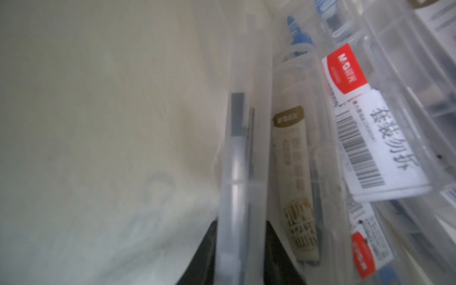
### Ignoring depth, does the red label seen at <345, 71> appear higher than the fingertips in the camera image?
Yes.

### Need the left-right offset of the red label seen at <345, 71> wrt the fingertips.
5.6 centimetres to the right.

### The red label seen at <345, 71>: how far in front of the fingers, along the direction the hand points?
The red label seen at <345, 71>: 2.4 centimetres.

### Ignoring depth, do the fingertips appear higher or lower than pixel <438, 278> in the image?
The fingertips are higher in the image.

